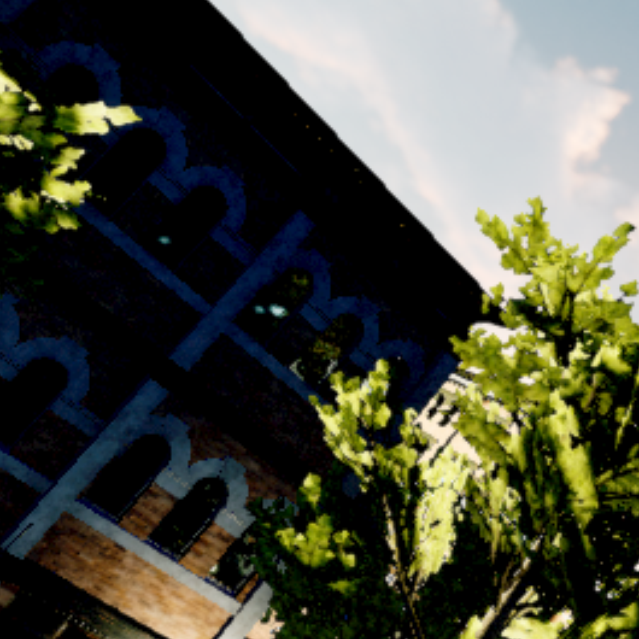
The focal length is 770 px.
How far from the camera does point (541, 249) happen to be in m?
5.80

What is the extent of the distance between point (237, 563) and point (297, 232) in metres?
4.62

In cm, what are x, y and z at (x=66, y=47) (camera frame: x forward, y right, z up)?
(923, -277, 308)

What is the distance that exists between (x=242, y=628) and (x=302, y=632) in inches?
117

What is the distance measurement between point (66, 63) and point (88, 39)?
38cm

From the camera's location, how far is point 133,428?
9.95 meters

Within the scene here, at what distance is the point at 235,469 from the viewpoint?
1057cm

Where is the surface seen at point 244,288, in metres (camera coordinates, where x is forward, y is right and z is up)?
(10.12, -0.88, 0.40)

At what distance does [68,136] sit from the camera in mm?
9386

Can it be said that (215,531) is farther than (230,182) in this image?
Yes

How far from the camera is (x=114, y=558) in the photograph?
10277mm

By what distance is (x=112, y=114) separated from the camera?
5.83m

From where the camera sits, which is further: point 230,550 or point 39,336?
point 230,550

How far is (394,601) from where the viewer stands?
8379 millimetres

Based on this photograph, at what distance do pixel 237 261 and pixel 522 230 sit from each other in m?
4.61

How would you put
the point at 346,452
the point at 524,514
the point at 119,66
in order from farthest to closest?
1. the point at 119,66
2. the point at 346,452
3. the point at 524,514

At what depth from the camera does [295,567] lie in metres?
8.13

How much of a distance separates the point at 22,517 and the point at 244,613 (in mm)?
3109

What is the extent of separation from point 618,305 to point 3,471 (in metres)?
7.38

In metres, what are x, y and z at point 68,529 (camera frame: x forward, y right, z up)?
(10.05, -2.95, -2.55)

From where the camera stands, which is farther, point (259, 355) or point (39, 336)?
point (259, 355)

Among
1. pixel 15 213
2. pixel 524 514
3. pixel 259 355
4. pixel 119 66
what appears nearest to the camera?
pixel 15 213

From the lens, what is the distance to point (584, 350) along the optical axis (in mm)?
6697
